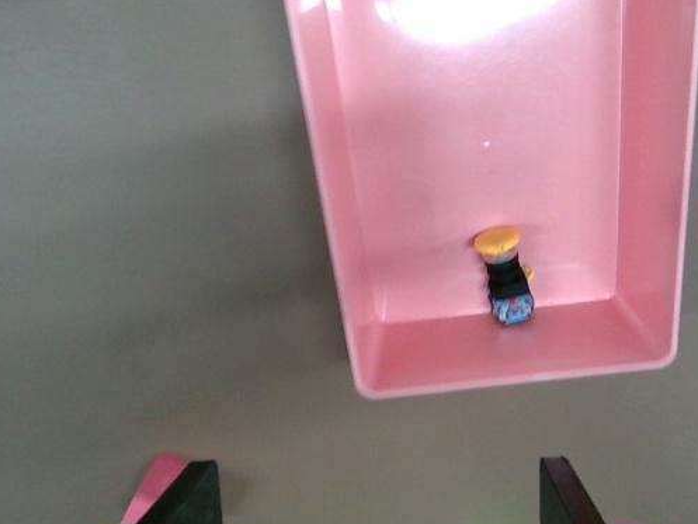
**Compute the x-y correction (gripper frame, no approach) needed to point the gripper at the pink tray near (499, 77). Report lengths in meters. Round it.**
Right by 0.08 m, up by 0.18 m.

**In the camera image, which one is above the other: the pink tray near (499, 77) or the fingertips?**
The pink tray near (499, 77).

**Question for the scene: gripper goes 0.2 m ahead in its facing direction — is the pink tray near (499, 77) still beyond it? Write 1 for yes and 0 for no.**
1

